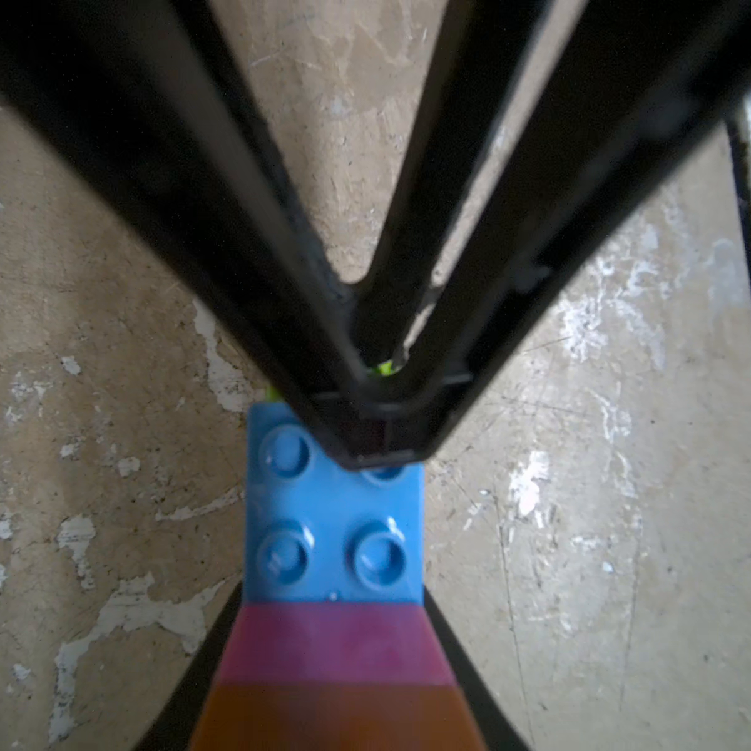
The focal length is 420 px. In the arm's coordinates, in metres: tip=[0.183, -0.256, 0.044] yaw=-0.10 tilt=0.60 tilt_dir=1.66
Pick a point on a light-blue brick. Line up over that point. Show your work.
Light-blue brick: pixel (337, 521)
Where the gripper would land: (350, 553)
Gap right in the picture ≈ 0.004 m
Gap up in the picture ≈ 0.022 m
Picture right, in the arm's axes = (cos(yaw), sin(yaw)) = (cos(-0.10), sin(-0.10)) = (0.995, -0.100)
Picture up, in the arm's axes = (-sin(yaw), cos(yaw)) = (0.100, 0.995)
Move = gap right × picture right + gap up × picture up = 0.004 × (0.995, -0.100) + 0.022 × (0.100, 0.995) = (0.006, 0.021) m
New position = tip + move = (0.183, -0.256) + (0.006, 0.021) = (0.189, -0.235) m
Distance to move = √(0.006² + 0.021²) = 0.022 m
Lined up to begin with (within 0.02 m)? 0.022 ≥ 0.02, so no
